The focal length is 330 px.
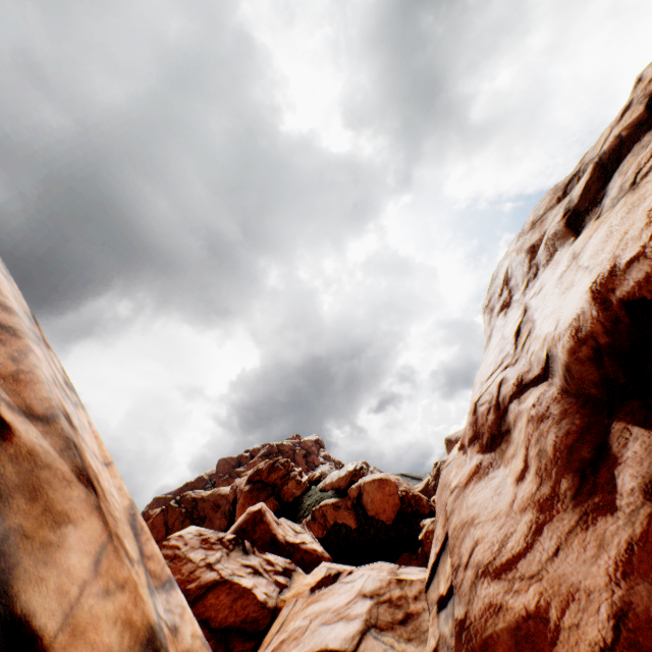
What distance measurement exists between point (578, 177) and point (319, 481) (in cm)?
5228

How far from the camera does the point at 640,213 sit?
5121 millimetres

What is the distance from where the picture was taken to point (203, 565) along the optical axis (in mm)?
15008

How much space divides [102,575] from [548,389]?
7.32 m

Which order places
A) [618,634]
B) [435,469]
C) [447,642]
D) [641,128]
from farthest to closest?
1. [435,469]
2. [641,128]
3. [447,642]
4. [618,634]

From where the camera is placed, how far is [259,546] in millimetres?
19234

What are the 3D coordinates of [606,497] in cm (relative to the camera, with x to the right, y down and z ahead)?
(367, 225, 427)

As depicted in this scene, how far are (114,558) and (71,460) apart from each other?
1332mm

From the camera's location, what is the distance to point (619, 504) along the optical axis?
13.3ft

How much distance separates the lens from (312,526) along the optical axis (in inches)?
1608

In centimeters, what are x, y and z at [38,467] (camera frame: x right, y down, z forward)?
(-312, 153, 354)

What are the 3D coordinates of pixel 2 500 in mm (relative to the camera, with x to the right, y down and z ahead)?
(-2895, 1564, 2918)

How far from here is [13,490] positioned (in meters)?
3.09

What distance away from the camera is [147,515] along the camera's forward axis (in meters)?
67.2

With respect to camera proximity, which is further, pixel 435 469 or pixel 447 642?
pixel 435 469

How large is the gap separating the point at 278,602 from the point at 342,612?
18.8ft

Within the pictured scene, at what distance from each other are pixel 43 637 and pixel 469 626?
5284 mm

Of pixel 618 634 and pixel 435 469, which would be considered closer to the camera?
pixel 618 634

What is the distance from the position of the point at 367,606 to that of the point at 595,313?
946 cm

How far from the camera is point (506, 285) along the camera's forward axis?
12914mm

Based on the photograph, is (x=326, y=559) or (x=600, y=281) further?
(x=326, y=559)

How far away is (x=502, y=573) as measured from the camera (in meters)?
4.89

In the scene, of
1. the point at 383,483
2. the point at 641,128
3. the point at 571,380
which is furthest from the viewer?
the point at 383,483
